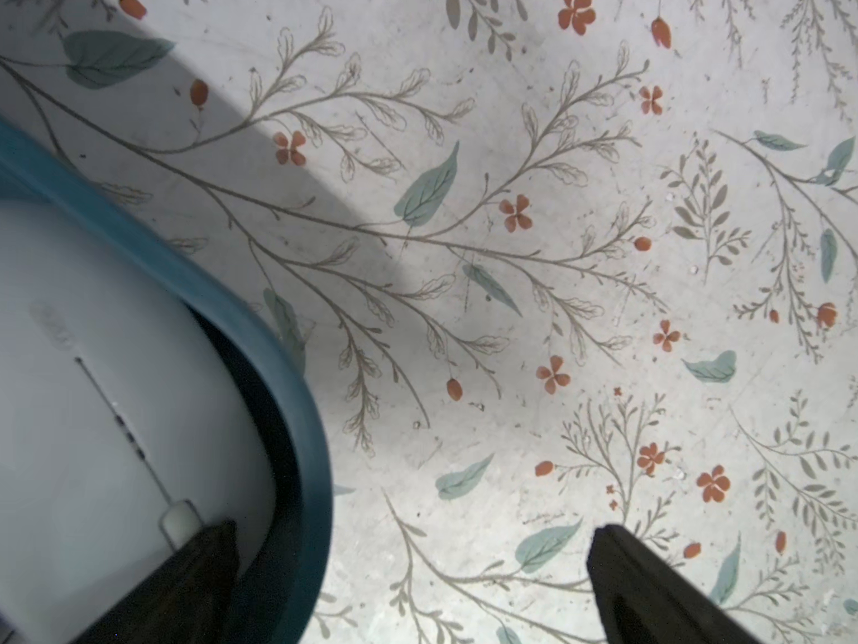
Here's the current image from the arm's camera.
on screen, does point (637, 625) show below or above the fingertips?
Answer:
below
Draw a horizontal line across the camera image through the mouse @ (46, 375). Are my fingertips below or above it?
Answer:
below
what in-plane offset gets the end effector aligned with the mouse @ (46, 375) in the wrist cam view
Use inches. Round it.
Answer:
left by 3 / up by 2
